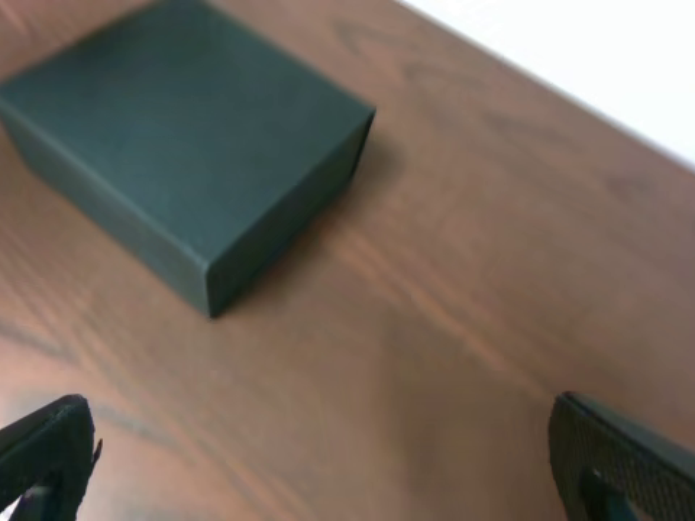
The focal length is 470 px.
**Which of the two, the point at column 410, row 64 or the point at column 135, row 239, is further from the camera?
a. the point at column 135, row 239
b. the point at column 410, row 64**
b

**How much is the distance from the point at column 511, row 324 to the point at column 410, row 64?
a. 12.0 inches
b. 6.8 inches**
a

**Estimate the camera's range to the point at column 511, row 413.
a. 13.7 inches
b. 7.7 inches
c. 4.4 inches**
a

**Which is further into the scene, the point at column 397, row 151 or the point at column 511, row 324?
a. the point at column 511, row 324
b. the point at column 397, row 151**
b

**So is the point at column 481, row 172 further from the camera than 10 inches, would you say?
a. No
b. Yes**
b

**Range to the point at column 632, row 51?
a. 9.0 inches
b. 43.1 inches
c. 19.7 inches**
c

**Straight-line distance, the point at column 632, row 51 to the point at column 511, row 413?
a. 4.7 inches
b. 8.6 inches
c. 15.7 inches**
c

**Taking depth into account, what's the distance between the point at column 397, row 151 and the point at column 135, row 239?
a. 10.0 inches
b. 15.8 inches
c. 24.9 inches
d. 39.4 inches**
a

